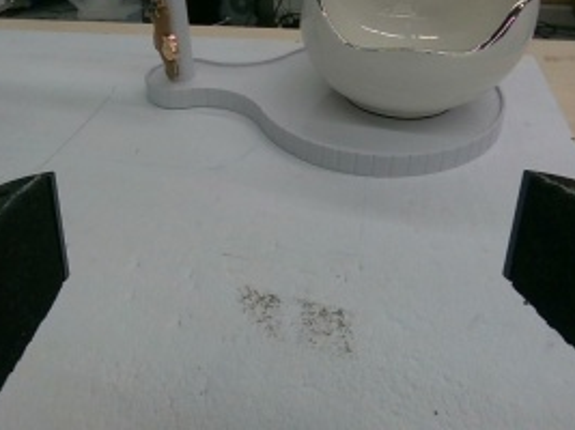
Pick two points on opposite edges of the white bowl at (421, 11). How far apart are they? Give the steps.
Physical size ~ 12.3 cm
Opposite edges: (302, 16), (535, 16)
Apparent size = 535 - 302 = 233 px
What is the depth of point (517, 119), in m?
0.31
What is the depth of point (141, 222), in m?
0.26
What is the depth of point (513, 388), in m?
0.17
